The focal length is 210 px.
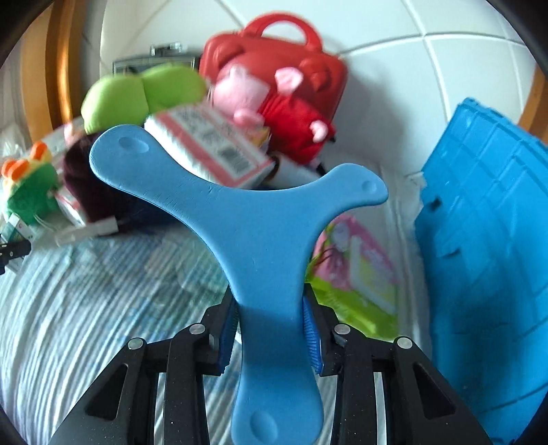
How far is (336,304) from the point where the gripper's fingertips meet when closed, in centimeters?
7.2

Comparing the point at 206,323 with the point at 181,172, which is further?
the point at 181,172

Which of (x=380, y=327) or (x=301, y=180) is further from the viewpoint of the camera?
(x=301, y=180)

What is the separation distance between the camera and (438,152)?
0.275 metres

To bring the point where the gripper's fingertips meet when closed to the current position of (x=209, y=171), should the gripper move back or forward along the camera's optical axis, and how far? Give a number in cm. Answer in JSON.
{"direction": "forward", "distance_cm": 3.9}

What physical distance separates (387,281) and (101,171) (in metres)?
0.292

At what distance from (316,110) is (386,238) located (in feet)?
0.879

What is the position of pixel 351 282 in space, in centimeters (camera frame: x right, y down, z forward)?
(7.6, 4.5, 18.2)

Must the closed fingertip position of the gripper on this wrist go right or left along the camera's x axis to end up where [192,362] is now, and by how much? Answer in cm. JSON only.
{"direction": "left", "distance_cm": 2.7}

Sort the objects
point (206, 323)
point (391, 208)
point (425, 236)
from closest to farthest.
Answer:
point (206, 323)
point (425, 236)
point (391, 208)

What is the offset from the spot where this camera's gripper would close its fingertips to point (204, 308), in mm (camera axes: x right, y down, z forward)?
(-68, 40, 70)

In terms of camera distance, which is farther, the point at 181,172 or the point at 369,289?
the point at 369,289

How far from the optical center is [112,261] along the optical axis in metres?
0.200

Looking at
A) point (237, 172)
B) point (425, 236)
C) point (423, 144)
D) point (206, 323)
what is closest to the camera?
point (206, 323)

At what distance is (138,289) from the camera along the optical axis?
19.1 cm

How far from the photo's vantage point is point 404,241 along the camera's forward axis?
0.333m

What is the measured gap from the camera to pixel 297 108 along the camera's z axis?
0.822ft

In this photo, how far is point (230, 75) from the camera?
0.242m

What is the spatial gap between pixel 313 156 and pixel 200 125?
0.156 metres

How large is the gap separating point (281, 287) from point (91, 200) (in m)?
0.238

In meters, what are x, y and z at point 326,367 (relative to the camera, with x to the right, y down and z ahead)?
(0.020, 0.047, 0.062)

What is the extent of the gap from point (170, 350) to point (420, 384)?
0.304ft

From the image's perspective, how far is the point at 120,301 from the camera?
17.7 cm

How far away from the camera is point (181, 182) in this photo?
0.355 feet

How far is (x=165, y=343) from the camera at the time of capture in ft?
0.228

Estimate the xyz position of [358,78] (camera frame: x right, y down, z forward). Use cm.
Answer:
(22.1, -38.8, 38.7)
